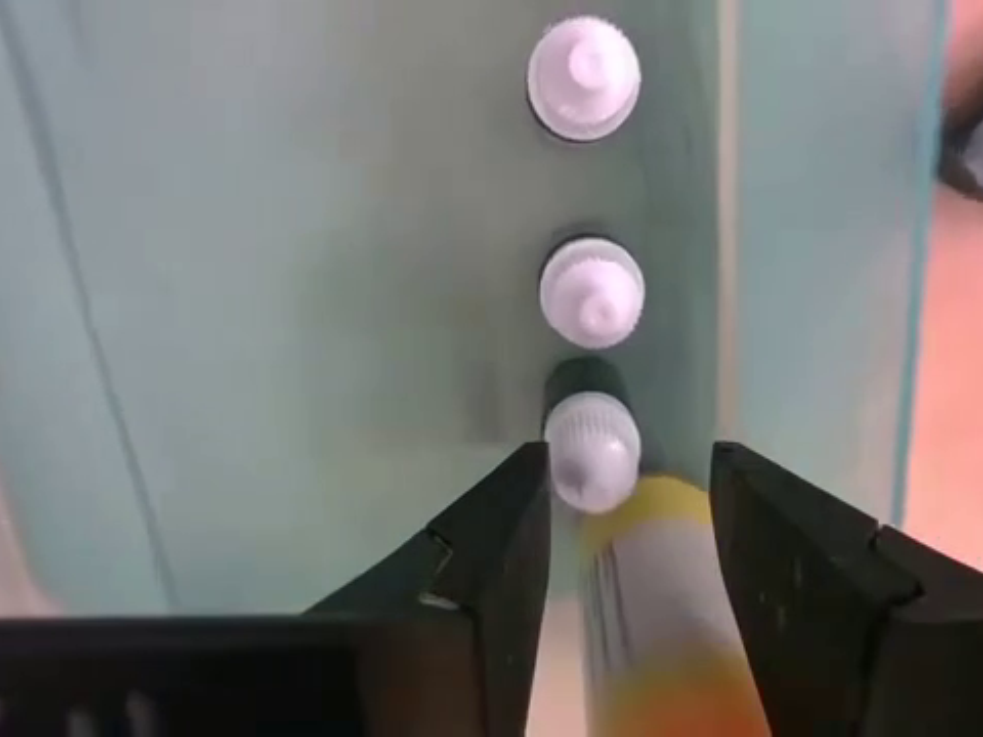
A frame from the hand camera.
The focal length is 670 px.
### pointing line of jaws within 0.4 inches of the yellow-orange dropper bottle seen at (650, 578)
no

